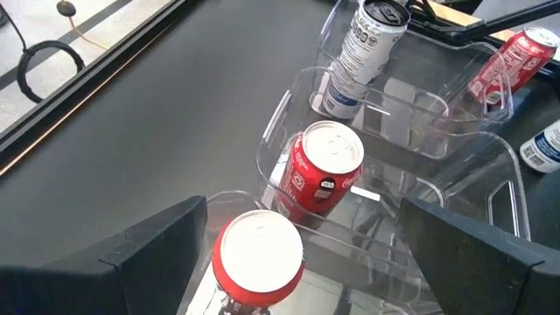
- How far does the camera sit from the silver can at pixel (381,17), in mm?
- 305 millimetres
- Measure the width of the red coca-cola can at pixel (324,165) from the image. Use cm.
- 5.9 centimetres
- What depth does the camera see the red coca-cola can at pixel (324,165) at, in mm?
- 232 millimetres
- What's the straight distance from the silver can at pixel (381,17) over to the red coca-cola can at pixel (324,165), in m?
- 0.190 metres
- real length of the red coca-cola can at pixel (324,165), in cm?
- 8.5 centimetres
